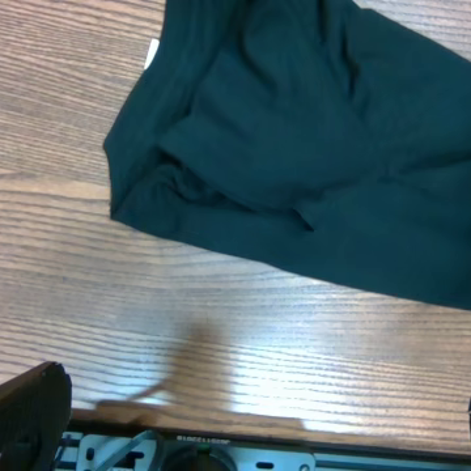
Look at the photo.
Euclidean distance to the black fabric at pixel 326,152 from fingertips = 30 cm
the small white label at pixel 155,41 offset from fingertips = left by 10 cm; up by 6 cm; forward by 31 cm
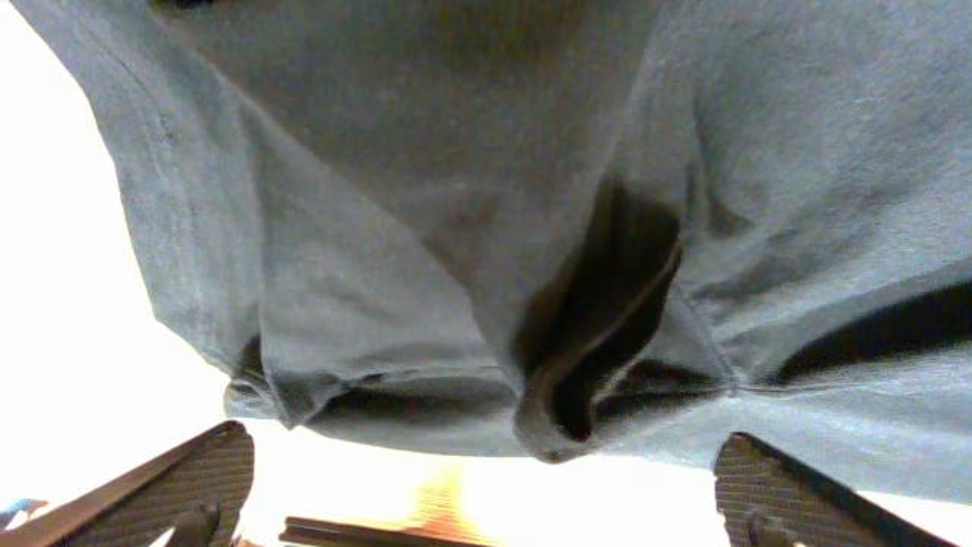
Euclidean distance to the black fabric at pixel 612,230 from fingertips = 8 cm
